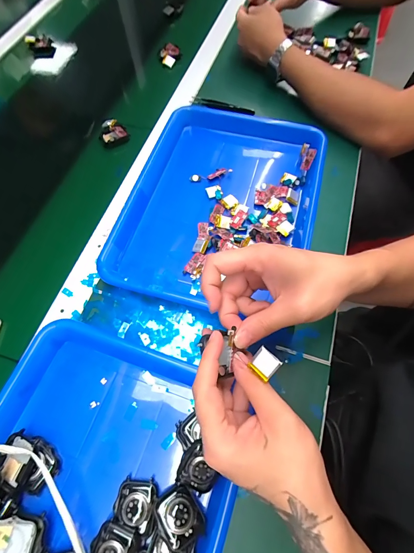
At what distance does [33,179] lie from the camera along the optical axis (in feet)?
2.989

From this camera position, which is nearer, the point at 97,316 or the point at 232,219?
the point at 97,316

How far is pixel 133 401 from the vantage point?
31.7 centimetres

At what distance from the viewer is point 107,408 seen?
31.5 cm

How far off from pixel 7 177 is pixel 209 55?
2.312 ft

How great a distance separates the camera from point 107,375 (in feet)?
1.078

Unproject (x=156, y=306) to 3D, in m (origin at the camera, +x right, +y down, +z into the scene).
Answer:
(-0.062, 0.038, 0.366)

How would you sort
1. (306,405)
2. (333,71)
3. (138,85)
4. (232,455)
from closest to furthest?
(232,455), (306,405), (333,71), (138,85)

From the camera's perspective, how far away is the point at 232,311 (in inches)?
10.37

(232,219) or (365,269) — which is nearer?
(365,269)

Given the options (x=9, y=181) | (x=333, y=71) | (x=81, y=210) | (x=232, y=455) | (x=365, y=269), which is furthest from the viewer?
(x=9, y=181)

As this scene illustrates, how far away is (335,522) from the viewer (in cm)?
19.3

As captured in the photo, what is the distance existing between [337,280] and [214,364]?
0.117 meters

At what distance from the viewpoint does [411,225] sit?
2.275ft

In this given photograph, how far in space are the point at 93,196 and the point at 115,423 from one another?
1.489 feet

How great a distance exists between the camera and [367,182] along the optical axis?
2.071 feet

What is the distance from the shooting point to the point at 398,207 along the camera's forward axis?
668 mm

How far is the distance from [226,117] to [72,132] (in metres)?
0.879

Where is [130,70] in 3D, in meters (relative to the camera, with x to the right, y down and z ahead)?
(-0.298, -0.801, 1.146)

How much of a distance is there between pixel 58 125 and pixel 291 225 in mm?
1048

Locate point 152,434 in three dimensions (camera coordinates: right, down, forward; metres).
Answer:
(-0.056, 0.163, 0.302)

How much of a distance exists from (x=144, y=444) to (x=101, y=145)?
1.518 feet

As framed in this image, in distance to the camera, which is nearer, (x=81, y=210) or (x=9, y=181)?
(x=81, y=210)
